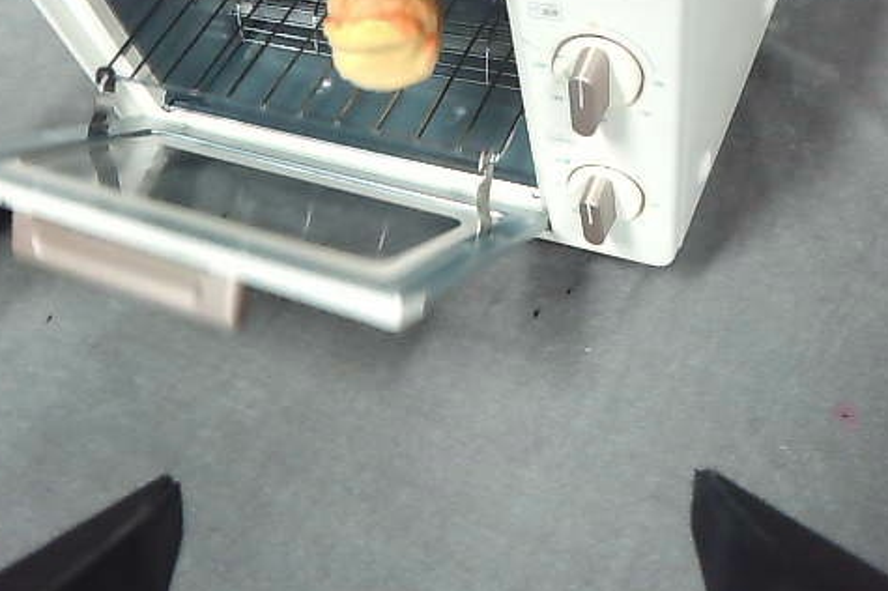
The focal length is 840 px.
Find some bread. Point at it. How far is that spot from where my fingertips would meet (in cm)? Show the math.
Where the fingertips would meet: pixel (442, 500), depth ≈ 12.3 cm
Bread: pixel (380, 25), depth ≈ 37.9 cm
Ahead = object depth - fingertip depth = 37.9 - 12.3 = 25.6 cm
Right of the fingertips ≈ -2.6 cm
Down from the fingertips ≈ -15.3 cm
Straight-line distance = √(ahead² + right² + down²) = √(25.6² + (-2.6)² + (-15.3)²) = 29.9 cm
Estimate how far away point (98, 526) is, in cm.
10.4
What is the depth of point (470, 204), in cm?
46.0
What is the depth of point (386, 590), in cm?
39.6
